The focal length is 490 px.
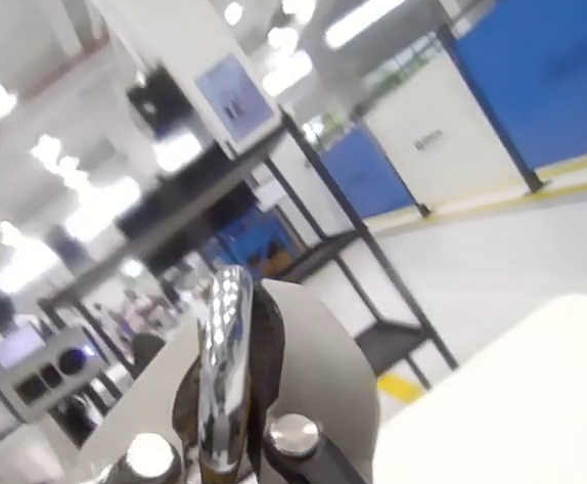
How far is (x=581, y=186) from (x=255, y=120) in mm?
2222

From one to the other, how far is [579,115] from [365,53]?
4725 mm

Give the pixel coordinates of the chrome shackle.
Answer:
[225, 367]

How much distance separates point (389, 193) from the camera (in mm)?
4573

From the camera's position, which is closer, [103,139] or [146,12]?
[146,12]

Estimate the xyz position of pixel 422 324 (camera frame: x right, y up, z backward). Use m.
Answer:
(0.351, -0.225, -1.363)

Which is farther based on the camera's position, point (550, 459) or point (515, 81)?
point (515, 81)

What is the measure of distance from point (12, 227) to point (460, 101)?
588.4cm

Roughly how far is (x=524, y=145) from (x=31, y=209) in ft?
19.654

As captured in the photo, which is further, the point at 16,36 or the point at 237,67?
the point at 16,36

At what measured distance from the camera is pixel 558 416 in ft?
1.554

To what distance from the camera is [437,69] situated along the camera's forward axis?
10.677ft

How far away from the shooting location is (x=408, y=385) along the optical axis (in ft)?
6.716

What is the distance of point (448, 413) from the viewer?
590mm

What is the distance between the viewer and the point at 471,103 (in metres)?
3.203

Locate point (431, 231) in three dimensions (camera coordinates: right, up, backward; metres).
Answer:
(1.062, 0.070, -4.019)

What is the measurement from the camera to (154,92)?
388.4cm

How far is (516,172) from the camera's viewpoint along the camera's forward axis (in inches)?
127.22
